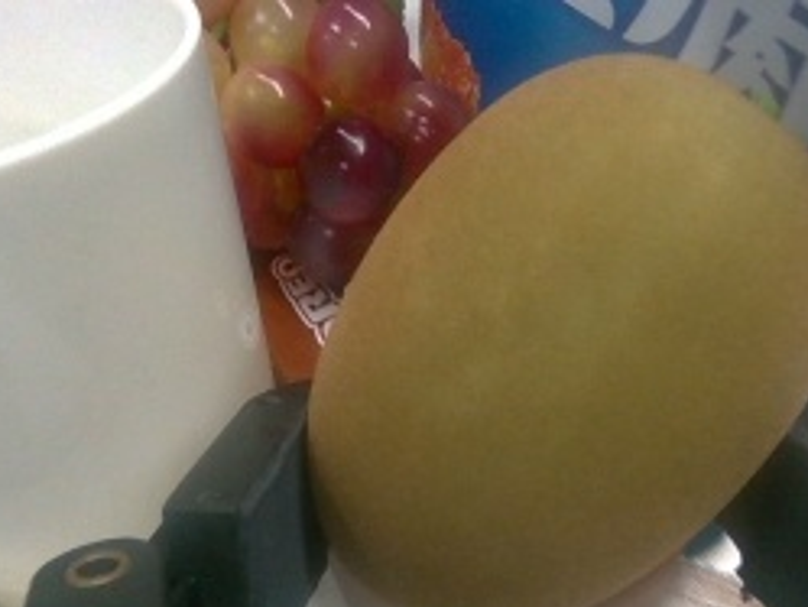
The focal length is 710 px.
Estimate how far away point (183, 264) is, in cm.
9.2
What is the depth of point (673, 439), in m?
0.066
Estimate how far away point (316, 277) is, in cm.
15.2
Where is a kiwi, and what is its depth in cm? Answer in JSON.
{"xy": [582, 342], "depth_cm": 6.3}
